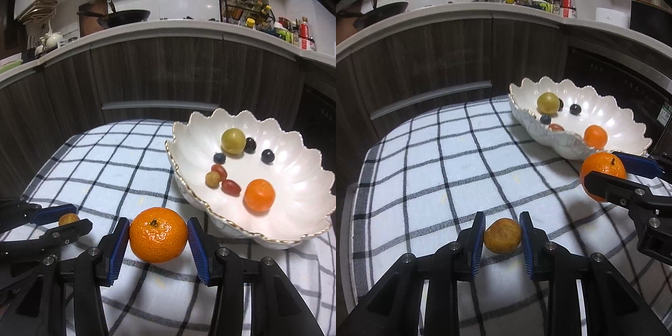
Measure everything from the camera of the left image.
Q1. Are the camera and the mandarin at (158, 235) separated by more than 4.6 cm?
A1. Yes.

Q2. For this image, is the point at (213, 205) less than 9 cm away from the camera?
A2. No.

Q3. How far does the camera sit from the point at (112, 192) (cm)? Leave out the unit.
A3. 23.1

